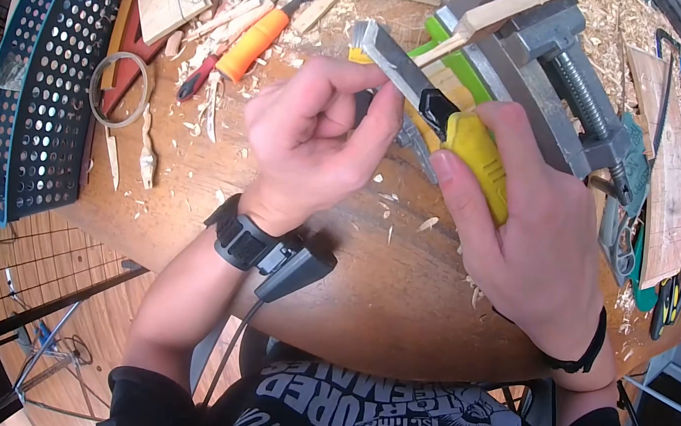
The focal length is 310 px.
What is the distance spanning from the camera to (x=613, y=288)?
0.872ft

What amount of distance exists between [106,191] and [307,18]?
28.5 cm

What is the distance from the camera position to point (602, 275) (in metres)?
0.27

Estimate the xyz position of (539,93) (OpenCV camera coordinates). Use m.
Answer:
(0.126, -0.074, 0.151)

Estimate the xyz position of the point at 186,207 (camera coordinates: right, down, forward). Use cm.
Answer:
(-15.0, -0.4, 27.0)

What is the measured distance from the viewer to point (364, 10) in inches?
9.64

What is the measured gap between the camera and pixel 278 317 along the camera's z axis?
0.28 metres

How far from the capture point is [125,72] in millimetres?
241

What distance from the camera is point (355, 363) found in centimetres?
28.5

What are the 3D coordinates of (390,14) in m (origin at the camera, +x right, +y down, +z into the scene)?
(0.047, -0.191, 0.245)

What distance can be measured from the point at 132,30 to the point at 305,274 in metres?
0.32

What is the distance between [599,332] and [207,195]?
0.34 metres

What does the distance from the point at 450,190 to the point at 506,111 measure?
0.152 ft

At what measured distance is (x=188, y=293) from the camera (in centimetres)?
21.8

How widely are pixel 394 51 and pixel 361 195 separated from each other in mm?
145

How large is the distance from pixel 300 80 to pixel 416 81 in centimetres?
5.7

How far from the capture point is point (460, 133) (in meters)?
0.14

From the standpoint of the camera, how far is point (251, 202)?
0.20 metres
